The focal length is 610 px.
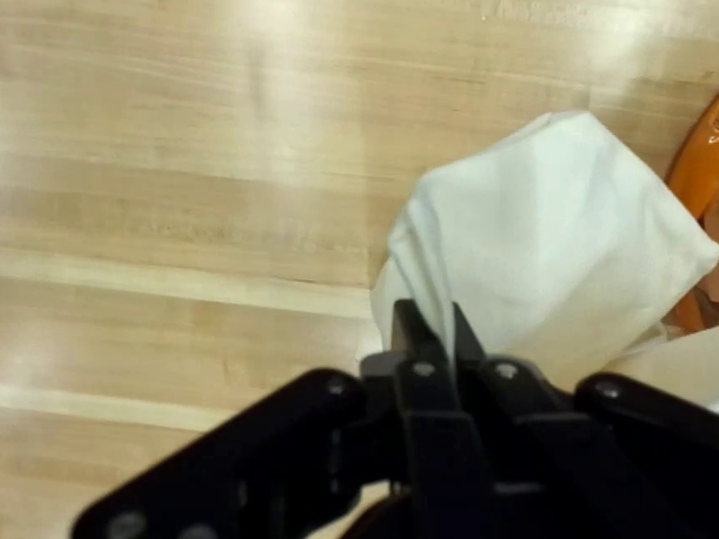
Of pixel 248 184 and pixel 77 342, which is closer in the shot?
pixel 248 184

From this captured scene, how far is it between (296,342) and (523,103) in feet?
0.838

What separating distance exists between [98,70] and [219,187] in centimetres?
11.8

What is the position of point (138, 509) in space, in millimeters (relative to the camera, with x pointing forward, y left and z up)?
(83, 31, -34)

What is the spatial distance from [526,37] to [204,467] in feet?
1.329

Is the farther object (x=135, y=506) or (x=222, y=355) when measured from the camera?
(x=222, y=355)

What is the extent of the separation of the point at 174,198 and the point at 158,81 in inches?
3.38

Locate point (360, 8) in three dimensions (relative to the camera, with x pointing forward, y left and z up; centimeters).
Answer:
(41.5, 0.0, 17.6)

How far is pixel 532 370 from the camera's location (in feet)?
0.426

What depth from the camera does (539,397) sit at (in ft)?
0.390

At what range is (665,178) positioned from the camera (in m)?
0.457

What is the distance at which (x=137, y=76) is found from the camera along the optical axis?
0.429 meters

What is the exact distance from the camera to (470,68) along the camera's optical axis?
0.431 meters

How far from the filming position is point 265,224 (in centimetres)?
47.1

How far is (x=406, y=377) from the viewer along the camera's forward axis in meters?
0.125

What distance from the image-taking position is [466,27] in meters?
0.421

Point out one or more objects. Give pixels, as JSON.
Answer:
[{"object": "cream cloth", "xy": [554, 226]}]

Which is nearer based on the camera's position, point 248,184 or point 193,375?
point 248,184
